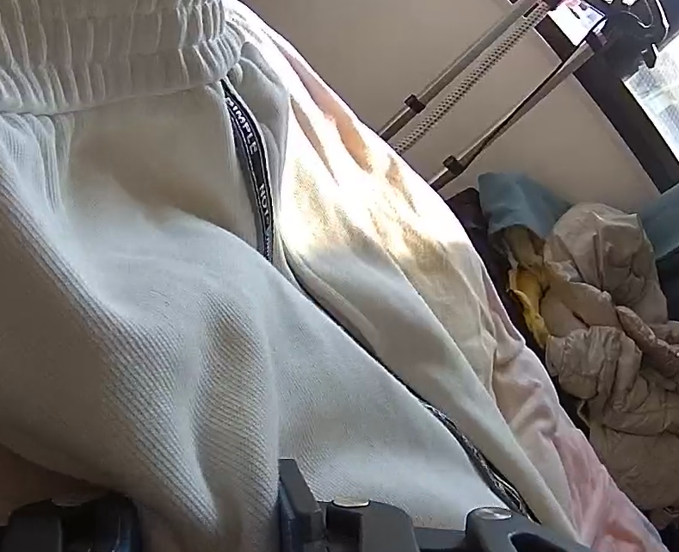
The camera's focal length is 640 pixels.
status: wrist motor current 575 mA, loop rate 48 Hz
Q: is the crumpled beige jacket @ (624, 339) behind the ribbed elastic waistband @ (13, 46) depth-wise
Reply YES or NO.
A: YES
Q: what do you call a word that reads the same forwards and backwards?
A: It's called a palindrome, like "level".
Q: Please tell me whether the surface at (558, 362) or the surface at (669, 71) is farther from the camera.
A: surface at (669, 71)
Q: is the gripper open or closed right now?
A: It looks open, with the dark jaw parts spread apart along the bottom edge.
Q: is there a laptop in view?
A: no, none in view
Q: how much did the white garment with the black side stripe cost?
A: Can't tell the price from a photo.
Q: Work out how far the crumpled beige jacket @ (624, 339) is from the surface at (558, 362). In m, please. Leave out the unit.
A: 0.17
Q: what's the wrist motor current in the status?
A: 575 mA
